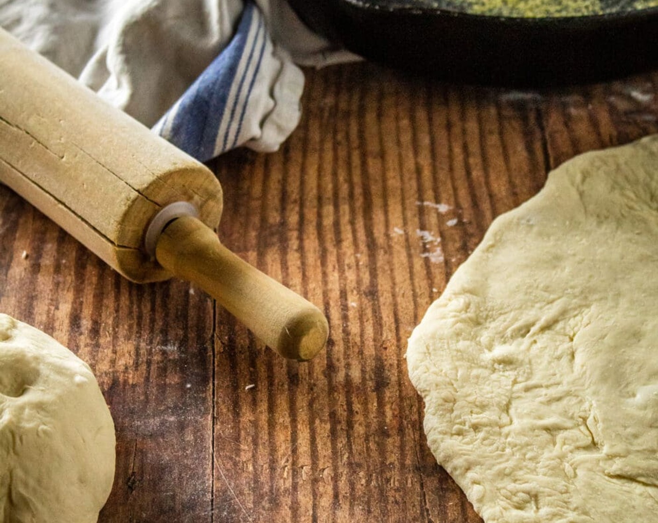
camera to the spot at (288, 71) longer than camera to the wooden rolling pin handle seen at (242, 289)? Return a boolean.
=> True
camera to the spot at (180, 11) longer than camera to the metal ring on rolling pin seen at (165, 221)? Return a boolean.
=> True
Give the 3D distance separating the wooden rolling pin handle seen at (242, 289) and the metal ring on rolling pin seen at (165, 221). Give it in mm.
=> 57 millimetres.
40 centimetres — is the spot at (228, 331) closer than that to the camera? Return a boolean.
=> False
